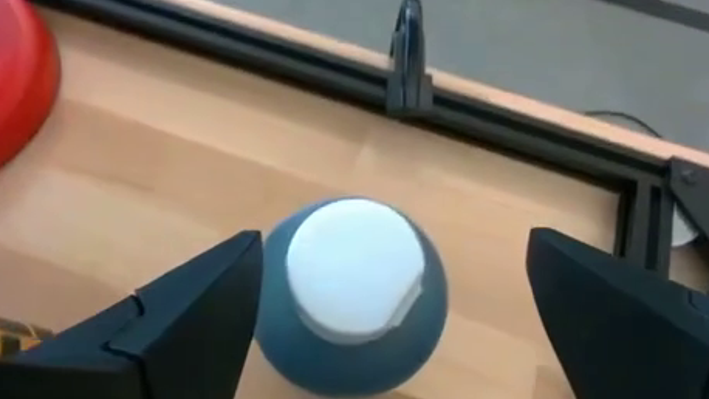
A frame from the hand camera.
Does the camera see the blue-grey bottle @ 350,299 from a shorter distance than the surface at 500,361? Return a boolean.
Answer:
true
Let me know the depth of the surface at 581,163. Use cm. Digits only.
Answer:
27
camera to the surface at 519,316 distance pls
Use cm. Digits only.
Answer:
26
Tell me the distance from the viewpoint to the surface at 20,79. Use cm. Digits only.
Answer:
27
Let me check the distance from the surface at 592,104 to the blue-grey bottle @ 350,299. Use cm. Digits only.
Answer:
137
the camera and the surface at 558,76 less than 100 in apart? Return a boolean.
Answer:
true
